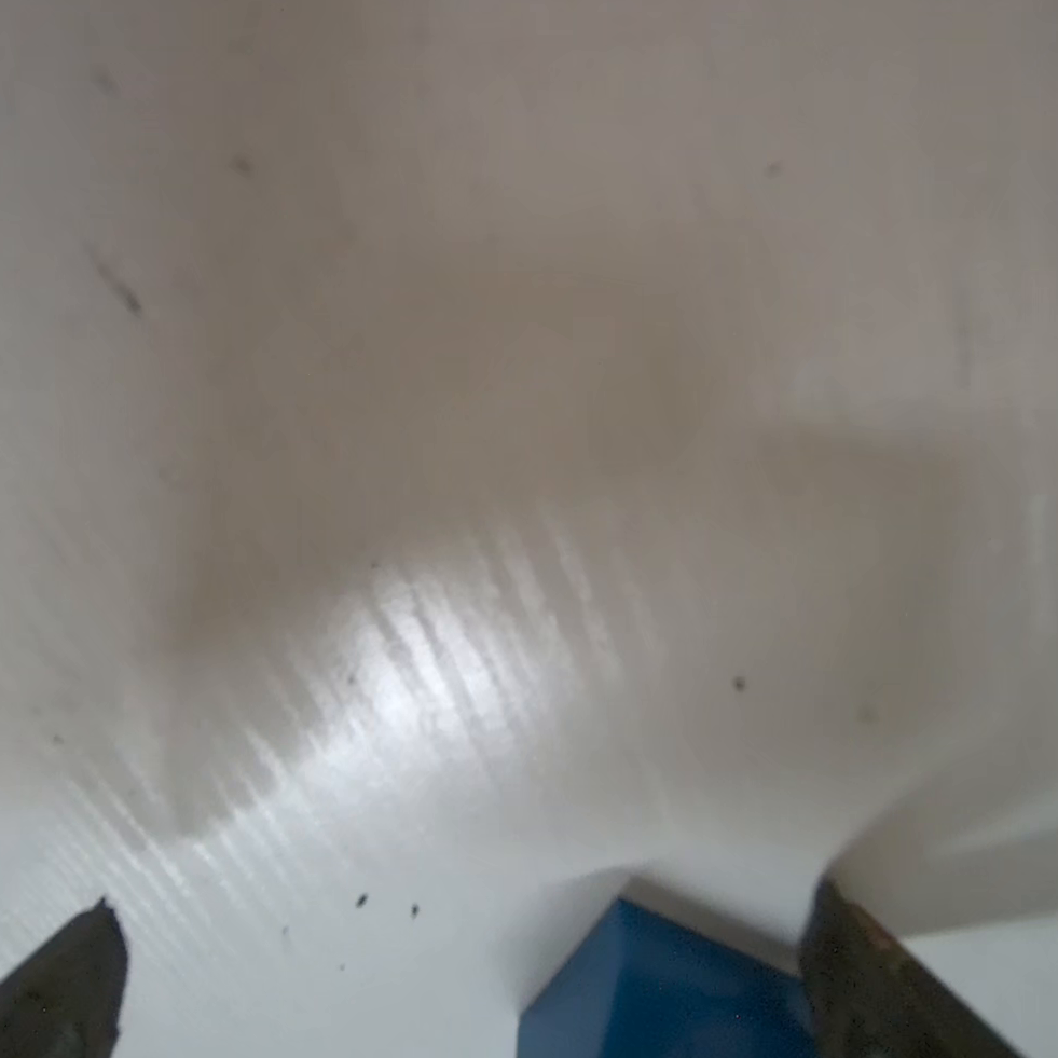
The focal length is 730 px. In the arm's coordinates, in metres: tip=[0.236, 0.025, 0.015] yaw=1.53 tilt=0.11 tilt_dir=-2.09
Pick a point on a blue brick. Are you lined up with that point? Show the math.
Blue brick: pixel (665, 1050)
Going straight down, the gripper lands at: (455, 887)
Gap right in the image ≈ 0.027 m
Gap up in the image ≈ -0.005 m
Image right, in the arm's axes = (cos(yaw), sin(yaw)) = (cos(1.53), sin(1.53)) = (0.041, 0.999)
Image up, in the arm's axes = (-sin(yaw), cos(yaw)) = (-0.999, 0.041)
Move = gap right × image right + gap up × image up = 0.027 × (0.041, 0.999) + (-0.005) × (-0.999, 0.041) = (0.006, 0.027) m
Goal = tip + move = (0.236, 0.025) + (0.006, 0.027) = (0.242, 0.052) m
Length of the move = √(0.006² + 0.027²) = 0.028 m
Lined up (within 0.02 m)? 0.028 ≥ 0.02, so no
